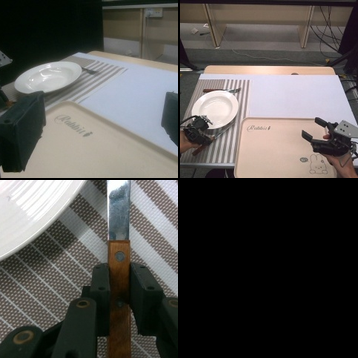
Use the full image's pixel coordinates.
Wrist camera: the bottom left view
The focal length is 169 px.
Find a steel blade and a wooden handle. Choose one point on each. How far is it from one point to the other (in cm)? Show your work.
Steel blade: at (118, 206), depth ≈ 9.1 cm
Wooden handle: at (119, 255), depth ≈ 9.3 cm
Difference across the image ≈ 2.6 cm
Depth difference = 9.3 − 9.1 = 0.2 cm
Total distance = √(difference across the image² + depth difference²) = √(2.6² + 0.2²) = 2.6 cm
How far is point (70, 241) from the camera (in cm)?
11.8
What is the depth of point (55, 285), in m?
0.12
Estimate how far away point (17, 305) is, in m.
0.12
